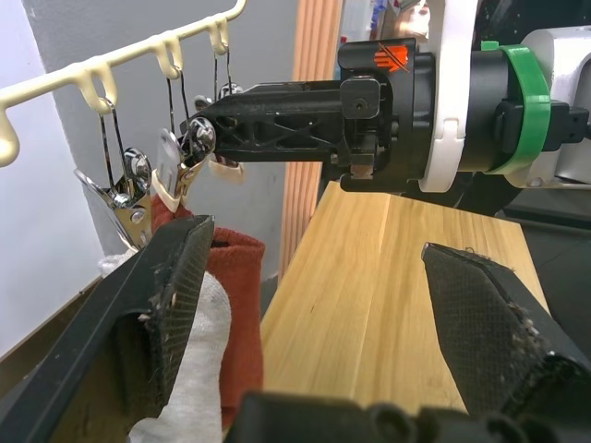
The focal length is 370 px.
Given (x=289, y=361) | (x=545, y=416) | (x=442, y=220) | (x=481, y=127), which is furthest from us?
(x=442, y=220)

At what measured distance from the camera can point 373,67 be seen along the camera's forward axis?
124mm

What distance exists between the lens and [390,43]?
12.3cm

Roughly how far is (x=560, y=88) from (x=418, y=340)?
0.31m

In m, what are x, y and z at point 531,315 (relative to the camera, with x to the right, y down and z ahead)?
(0.045, 0.018, 0.066)

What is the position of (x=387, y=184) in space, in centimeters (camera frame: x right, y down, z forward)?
(4.0, -1.5, 15.0)

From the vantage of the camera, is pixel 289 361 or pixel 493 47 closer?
pixel 493 47

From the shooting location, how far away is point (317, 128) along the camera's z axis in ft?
0.45

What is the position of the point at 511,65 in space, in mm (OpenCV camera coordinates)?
(78, -54, 127)

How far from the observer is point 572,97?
4.90 inches

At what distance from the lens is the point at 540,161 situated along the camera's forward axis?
136mm

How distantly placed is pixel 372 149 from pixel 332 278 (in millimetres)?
338

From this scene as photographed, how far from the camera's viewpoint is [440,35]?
12.0 centimetres

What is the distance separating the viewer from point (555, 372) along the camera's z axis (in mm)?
60

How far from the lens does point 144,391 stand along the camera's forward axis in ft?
0.23

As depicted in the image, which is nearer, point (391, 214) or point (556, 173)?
point (556, 173)

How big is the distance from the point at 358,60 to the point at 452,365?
0.10m

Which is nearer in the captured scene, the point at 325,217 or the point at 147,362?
the point at 147,362

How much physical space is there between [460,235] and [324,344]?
0.884 feet

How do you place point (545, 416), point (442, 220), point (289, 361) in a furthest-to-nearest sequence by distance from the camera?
point (442, 220), point (289, 361), point (545, 416)

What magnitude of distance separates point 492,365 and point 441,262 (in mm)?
32

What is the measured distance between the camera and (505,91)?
0.13m

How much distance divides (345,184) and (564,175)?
3.29 inches
